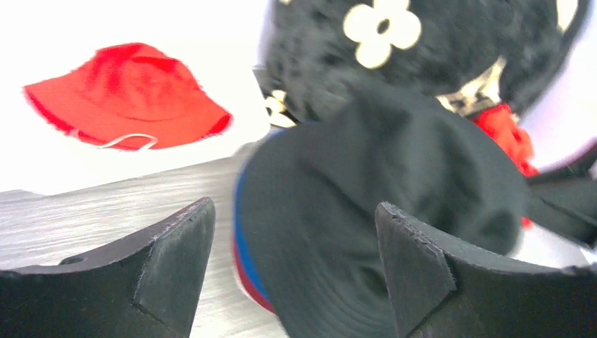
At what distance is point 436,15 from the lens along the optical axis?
17.63 inches

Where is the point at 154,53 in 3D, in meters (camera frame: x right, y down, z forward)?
(-0.245, -0.199, 0.514)

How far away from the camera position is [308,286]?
0.742 feet

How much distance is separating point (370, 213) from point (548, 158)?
28.84 inches

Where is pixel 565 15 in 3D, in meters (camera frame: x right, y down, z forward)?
(0.474, -0.275, 0.535)

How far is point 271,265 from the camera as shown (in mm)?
239

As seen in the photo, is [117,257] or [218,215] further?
[218,215]

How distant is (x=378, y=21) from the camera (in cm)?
43.6

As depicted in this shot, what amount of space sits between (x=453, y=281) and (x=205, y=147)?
47.0 centimetres

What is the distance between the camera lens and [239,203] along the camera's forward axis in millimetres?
270

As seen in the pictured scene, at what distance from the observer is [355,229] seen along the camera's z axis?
21.1 centimetres

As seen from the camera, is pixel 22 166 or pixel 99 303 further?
pixel 22 166

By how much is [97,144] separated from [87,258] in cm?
46.2

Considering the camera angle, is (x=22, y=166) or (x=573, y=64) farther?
(x=573, y=64)

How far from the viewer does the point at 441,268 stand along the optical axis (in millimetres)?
81

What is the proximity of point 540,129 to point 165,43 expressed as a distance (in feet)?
2.73

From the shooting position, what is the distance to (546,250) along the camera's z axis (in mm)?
605
